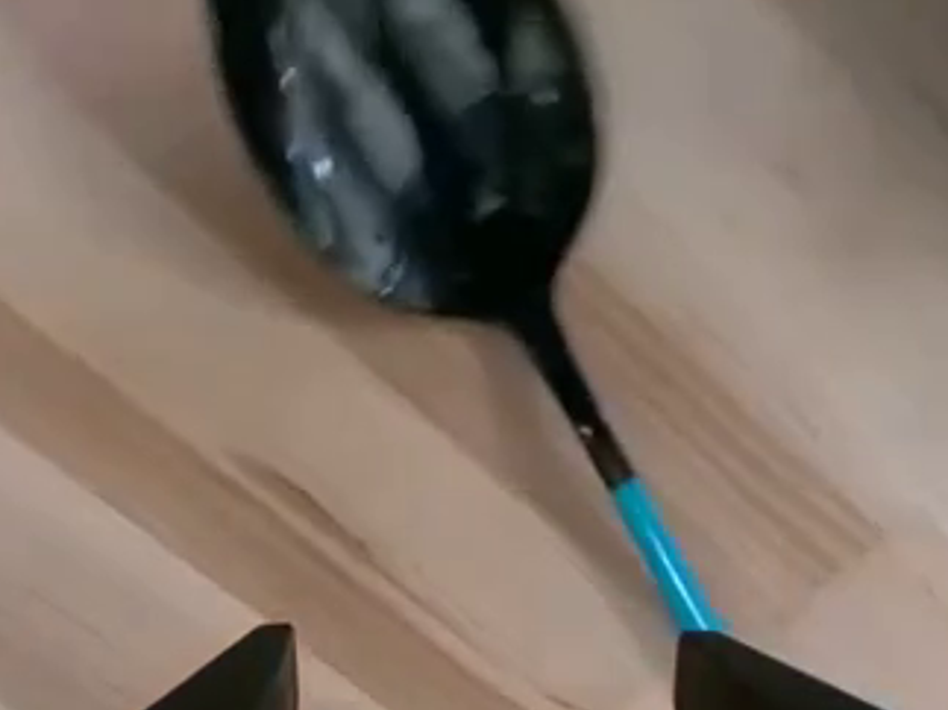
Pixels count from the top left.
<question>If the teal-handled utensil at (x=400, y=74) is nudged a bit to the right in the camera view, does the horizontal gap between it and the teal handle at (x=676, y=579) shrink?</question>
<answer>Yes</answer>
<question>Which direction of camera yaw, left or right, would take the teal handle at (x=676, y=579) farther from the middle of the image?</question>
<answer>Left</answer>
